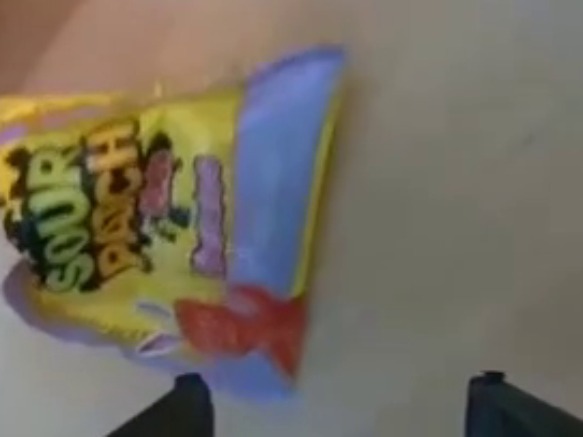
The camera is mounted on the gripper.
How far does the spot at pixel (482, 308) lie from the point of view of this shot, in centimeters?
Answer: Around 13.2 centimeters.
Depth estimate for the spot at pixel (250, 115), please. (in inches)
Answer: Roughly 5.1 inches from the viewpoint.
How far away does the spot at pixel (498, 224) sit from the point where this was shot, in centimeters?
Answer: 12.8 centimeters.
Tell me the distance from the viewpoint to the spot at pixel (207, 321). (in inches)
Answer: Maybe 5.6 inches.
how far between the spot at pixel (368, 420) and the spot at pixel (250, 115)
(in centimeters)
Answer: Looks like 6.8 centimeters.
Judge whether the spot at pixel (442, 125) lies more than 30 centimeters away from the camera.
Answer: No
